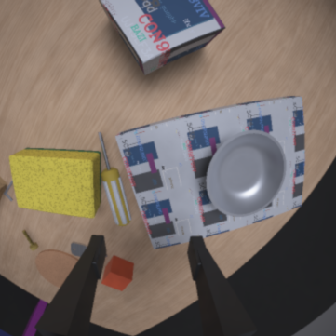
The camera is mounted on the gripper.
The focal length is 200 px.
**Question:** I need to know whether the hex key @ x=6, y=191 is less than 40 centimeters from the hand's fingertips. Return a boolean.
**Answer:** true

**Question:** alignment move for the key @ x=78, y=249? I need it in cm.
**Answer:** left by 9.9, then down by 9.4

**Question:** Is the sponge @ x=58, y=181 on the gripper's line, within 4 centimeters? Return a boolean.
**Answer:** false

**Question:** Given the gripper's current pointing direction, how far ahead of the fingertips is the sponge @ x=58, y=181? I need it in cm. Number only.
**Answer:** 5.4

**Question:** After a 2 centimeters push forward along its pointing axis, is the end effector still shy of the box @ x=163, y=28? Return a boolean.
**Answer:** true

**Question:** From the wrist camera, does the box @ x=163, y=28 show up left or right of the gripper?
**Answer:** right

